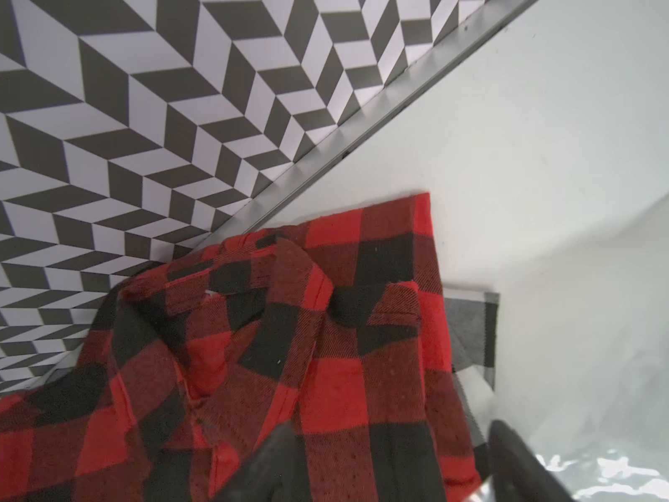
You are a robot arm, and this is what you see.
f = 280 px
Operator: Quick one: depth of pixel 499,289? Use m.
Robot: 0.187 meters or so.
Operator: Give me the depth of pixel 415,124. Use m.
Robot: Estimated at 0.228 meters.
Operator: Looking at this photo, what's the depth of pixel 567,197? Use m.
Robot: The camera is 0.182 meters from pixel 567,197.
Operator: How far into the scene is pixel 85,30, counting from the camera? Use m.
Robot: I'd estimate 0.127 meters.
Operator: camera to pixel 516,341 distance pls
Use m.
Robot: It's roughly 0.177 meters from the lens.
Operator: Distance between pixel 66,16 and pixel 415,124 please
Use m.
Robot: Around 0.202 meters, point to point.
